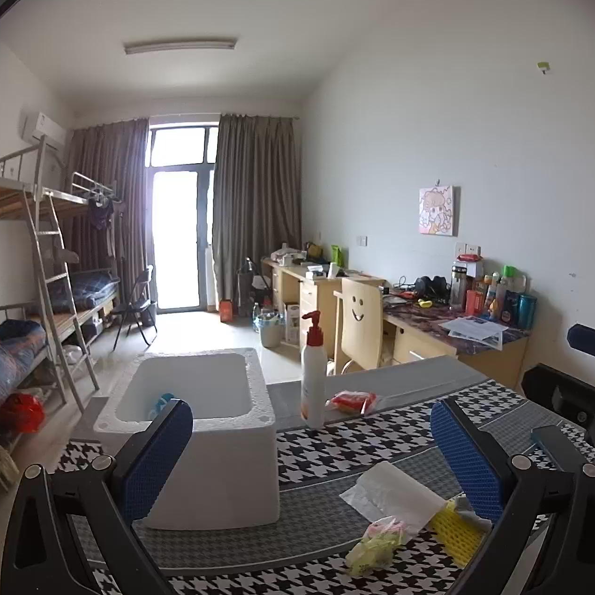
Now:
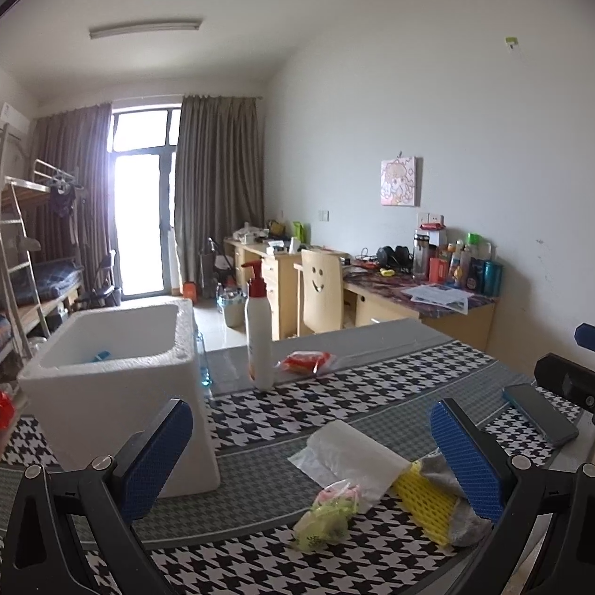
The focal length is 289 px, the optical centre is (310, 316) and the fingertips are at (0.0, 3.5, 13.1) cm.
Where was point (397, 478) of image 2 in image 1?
[434, 515]
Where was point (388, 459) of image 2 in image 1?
[428, 498]
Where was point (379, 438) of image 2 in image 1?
[419, 478]
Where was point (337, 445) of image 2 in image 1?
[384, 484]
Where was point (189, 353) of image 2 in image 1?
[270, 416]
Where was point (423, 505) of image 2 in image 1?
[454, 538]
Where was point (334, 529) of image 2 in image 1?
[382, 559]
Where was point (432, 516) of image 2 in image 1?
[461, 548]
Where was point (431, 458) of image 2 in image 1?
[464, 498]
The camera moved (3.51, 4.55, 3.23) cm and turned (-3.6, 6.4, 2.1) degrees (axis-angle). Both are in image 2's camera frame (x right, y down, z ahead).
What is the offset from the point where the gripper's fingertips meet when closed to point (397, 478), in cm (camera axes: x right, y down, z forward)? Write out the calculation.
Same point in image 1: (434, 515)
Lens distortion: too large to triangulate
Depth by eye ≈ 26.1 cm
Right of the camera ≈ 9.1 cm
Down from the camera ≈ 17.2 cm
From the fingertips = (right, down, depth) − fingertips = (9.1, 17.2, 26.1) − (0.0, 3.5, 13.1) = (9.1, 13.7, 13.0) cm
If I closed now, would that point be between the fingertips? no
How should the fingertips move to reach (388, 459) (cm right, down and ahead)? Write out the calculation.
Same point in image 1: (428, 498)
Lens distortion: too large to triangulate
Depth by eye ≈ 27.4 cm
Right of the camera ≈ 8.3 cm
Down from the camera ≈ 15.3 cm
From the fingertips = (right, down, depth) − fingertips = (8.3, 15.3, 27.4) − (0.0, 3.5, 13.1) = (8.3, 11.8, 14.3) cm
If I closed now, would that point be between the fingertips? no
